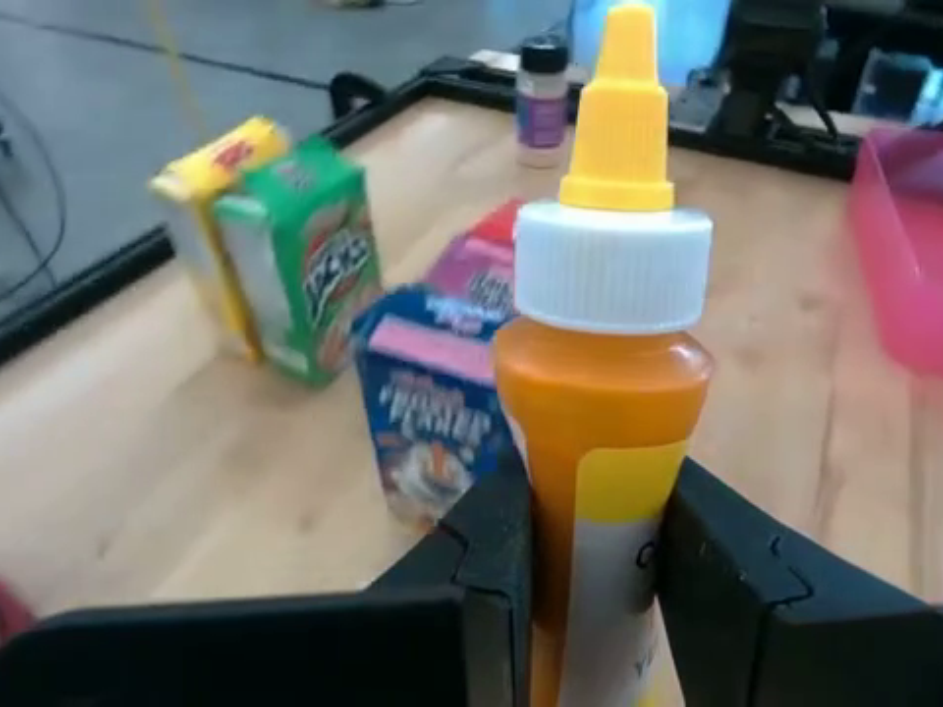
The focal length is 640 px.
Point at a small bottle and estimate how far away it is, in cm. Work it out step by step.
Position in the image: (543, 52)
Edges: (516, 100), (566, 101)
Apparent span = √((566 - 516)² + (101 - 100)²) = 50 px
Real span ≈ 4.5 cm
Depth = focal length × real span / apparent span = 640 × 4.5 / 50 = 57.6 cm
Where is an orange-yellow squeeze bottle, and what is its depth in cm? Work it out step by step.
Position in the image: (600, 362)
Edges: (494, 355), (708, 355)
Apparent span = 708 - 494 = 214 px
Real span ≈ 2.8 cm
Depth = focal length × real span / apparent span = 640 × 2.8 / 214 = 8.4 cm
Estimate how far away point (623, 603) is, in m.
0.09
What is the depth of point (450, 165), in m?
0.62
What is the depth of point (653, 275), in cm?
7.5
